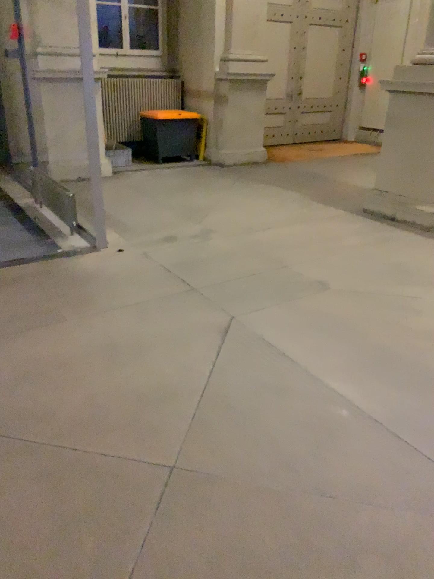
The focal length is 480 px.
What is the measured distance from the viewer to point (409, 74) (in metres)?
4.63

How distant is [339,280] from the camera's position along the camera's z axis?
350 cm

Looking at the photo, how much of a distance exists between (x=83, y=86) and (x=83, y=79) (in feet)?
0.15

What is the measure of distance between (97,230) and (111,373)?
1.85 metres

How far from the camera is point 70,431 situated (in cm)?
200

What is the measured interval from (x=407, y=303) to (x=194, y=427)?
1.85m

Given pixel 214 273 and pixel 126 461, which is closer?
pixel 126 461

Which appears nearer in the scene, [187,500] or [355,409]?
[187,500]

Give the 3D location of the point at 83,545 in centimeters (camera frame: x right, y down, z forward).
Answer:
(-42, 84, 154)

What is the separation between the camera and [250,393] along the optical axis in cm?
227

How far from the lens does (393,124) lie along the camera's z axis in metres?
4.83

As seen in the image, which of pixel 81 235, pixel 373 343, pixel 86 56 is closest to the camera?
pixel 373 343

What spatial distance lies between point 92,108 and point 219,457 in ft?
9.10

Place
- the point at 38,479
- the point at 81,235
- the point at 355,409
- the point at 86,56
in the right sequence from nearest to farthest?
the point at 38,479 → the point at 355,409 → the point at 86,56 → the point at 81,235

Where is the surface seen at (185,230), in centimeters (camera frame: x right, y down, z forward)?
(-28, -48, 444)

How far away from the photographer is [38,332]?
272 centimetres

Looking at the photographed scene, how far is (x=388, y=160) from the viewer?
4934 mm

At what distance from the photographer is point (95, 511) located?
1652 millimetres

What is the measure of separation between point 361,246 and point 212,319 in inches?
73.6

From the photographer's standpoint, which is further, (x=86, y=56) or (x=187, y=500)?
(x=86, y=56)

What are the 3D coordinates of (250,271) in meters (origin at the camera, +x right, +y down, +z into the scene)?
(0.26, -0.09, 3.62)

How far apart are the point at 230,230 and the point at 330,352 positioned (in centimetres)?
211

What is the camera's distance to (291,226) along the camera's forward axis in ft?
15.2
